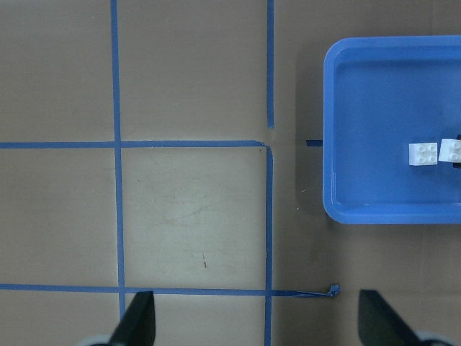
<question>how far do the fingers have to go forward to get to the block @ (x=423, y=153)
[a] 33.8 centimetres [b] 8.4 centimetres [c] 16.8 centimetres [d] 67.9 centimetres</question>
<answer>[a]</answer>
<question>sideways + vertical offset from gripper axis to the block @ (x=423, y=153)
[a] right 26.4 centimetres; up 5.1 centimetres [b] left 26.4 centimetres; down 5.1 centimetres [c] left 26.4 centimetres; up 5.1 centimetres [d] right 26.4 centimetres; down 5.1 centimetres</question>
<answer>[a]</answer>
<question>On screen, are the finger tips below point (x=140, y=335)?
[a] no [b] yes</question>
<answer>[a]</answer>
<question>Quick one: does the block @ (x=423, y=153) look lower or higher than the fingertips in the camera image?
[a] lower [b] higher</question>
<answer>[b]</answer>
